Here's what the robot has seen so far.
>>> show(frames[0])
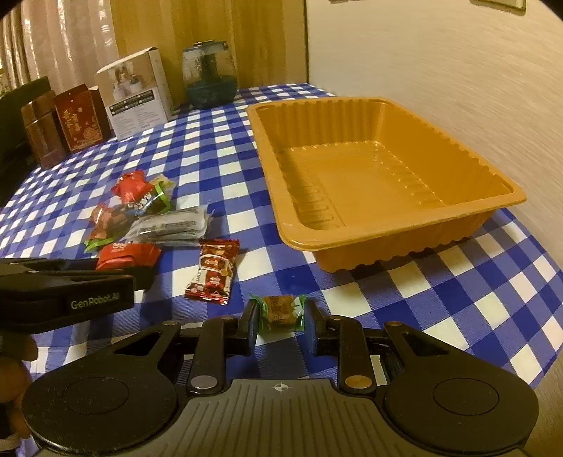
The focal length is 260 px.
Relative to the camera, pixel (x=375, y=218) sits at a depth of 0.237 m.
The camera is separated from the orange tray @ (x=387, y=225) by 0.136 m.
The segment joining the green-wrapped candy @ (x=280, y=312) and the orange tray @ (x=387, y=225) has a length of 0.077 m.
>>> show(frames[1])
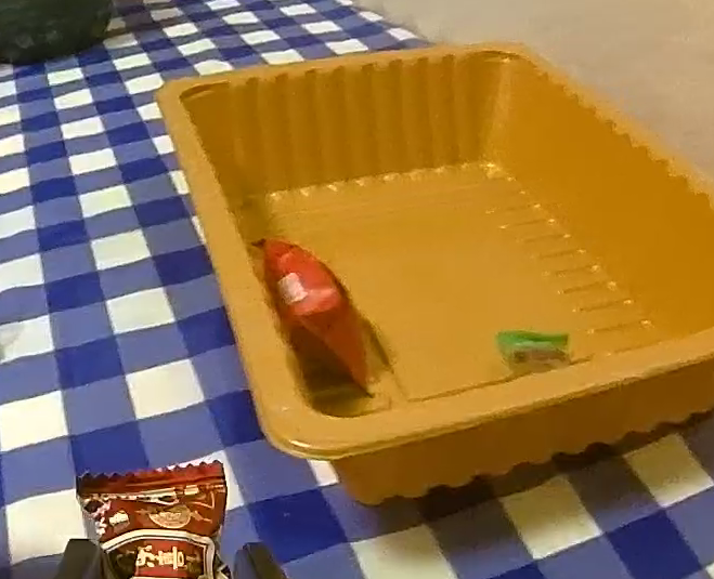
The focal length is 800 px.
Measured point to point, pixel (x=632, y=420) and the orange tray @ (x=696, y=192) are 0.110 m apart.
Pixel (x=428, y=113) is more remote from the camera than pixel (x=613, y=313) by 0.094 m.
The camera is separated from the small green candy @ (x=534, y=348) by 0.313 m.
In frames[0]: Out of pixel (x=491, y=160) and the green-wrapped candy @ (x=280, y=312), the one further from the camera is pixel (x=491, y=160).
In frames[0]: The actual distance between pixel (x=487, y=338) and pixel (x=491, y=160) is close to 0.231 m.
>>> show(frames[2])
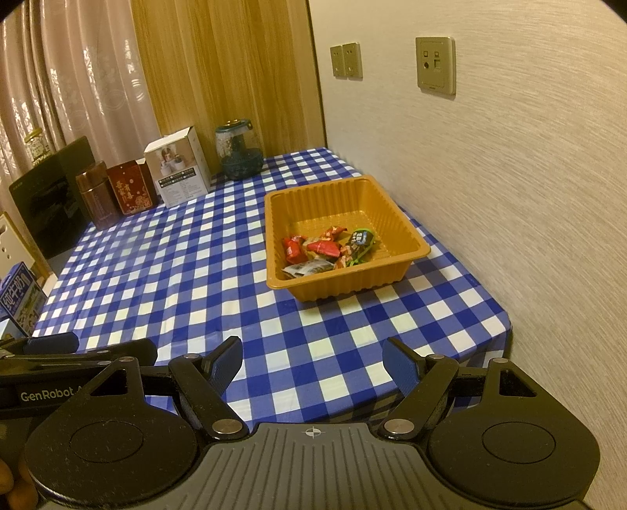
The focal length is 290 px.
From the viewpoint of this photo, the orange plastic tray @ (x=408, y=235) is 0.404 m away.
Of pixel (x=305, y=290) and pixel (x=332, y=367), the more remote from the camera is pixel (x=305, y=290).
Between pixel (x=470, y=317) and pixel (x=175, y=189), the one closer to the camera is pixel (x=470, y=317).
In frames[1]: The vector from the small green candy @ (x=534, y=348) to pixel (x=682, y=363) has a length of 0.086 m.
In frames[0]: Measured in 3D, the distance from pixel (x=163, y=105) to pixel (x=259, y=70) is 0.295 m.
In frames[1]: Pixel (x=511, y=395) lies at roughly 0.222 m from the camera.
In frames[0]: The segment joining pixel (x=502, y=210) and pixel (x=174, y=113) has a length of 0.688 m.
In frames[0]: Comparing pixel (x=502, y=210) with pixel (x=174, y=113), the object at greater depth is pixel (x=174, y=113).
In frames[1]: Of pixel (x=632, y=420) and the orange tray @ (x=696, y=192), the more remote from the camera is the orange tray @ (x=696, y=192).
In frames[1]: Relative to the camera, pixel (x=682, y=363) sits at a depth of 0.233 m.
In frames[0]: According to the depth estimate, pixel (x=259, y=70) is 0.614 m from the camera.
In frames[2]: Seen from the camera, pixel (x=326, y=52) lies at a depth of 0.648 m.
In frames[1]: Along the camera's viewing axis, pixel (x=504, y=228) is 0.415 m out.
